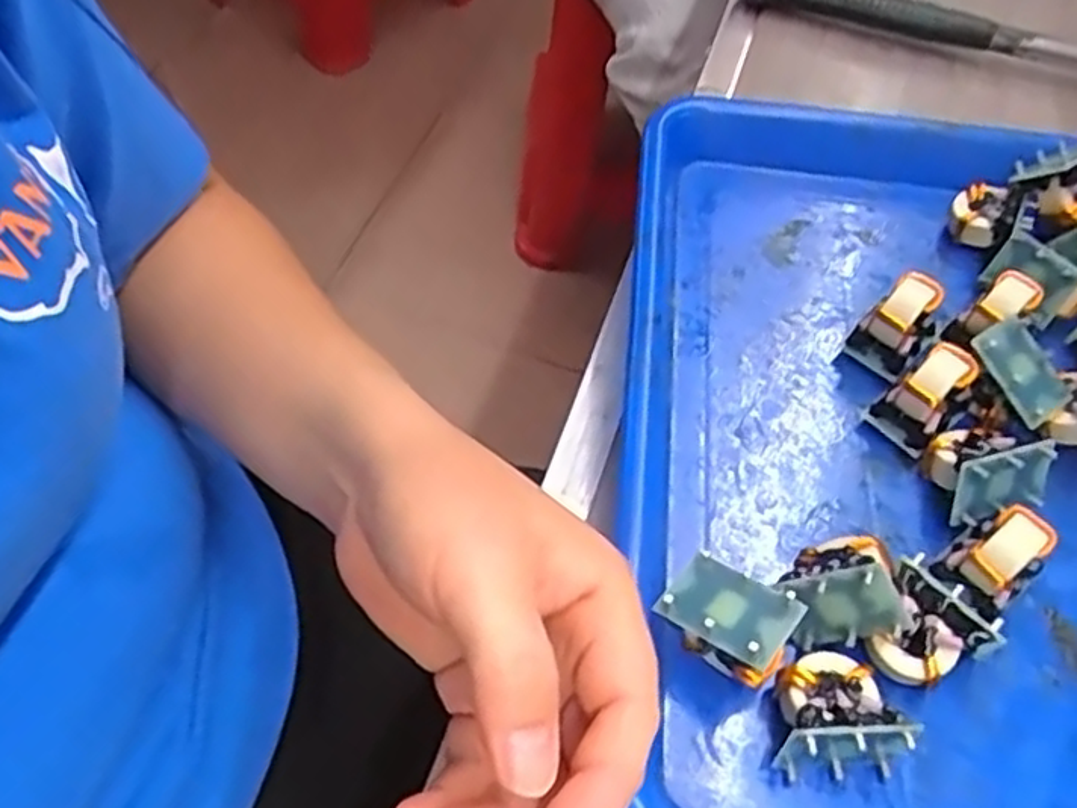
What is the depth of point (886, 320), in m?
0.351
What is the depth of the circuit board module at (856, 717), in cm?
27.8
